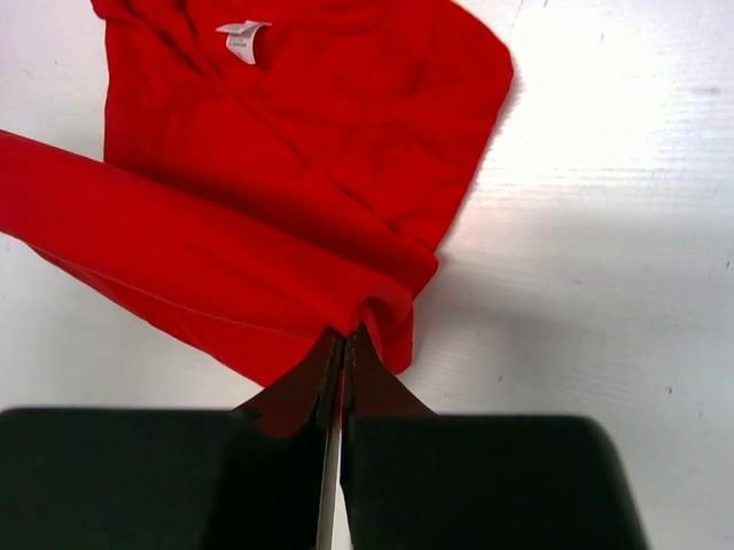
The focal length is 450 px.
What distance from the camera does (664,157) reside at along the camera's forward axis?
0.665 feet

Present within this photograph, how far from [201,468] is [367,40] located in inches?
10.10

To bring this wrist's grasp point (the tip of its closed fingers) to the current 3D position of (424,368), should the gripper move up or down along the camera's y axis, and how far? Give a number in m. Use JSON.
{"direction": "down", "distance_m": 0.035}

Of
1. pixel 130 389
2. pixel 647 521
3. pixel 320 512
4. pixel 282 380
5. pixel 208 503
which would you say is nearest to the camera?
pixel 208 503

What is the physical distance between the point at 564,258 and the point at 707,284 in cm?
6.2

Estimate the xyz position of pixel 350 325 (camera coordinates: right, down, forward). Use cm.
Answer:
(-0.5, 1.4, 14.5)

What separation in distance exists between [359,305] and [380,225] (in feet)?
0.362

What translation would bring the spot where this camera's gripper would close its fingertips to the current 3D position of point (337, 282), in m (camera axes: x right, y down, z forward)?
(-0.005, -0.016, 0.017)

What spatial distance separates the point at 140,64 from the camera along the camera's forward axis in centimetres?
31.3

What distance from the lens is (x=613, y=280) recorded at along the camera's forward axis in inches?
8.68

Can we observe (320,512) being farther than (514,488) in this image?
Yes

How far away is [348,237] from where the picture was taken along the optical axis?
0.886 feet

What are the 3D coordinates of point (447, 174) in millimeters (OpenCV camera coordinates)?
(43, -58, 241)

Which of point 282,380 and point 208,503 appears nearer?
point 208,503

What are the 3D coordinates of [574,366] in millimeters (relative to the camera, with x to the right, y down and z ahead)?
(109, 44, 236)

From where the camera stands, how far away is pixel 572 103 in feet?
0.700

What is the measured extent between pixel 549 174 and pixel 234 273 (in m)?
0.159

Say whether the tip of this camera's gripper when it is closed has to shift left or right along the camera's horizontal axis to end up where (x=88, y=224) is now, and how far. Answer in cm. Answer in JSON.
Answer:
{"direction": "left", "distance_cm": 10.6}

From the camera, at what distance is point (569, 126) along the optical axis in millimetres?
216

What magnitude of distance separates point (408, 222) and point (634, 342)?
0.131 metres

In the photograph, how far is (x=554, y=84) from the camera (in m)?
0.215

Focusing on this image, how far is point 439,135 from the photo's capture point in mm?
237

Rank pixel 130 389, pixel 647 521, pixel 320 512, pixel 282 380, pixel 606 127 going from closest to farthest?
pixel 320 512, pixel 282 380, pixel 606 127, pixel 647 521, pixel 130 389

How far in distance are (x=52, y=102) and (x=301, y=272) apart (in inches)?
13.02

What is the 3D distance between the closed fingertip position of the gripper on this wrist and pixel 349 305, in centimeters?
1.1

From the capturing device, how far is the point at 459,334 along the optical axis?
0.258m

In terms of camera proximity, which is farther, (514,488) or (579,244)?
(579,244)
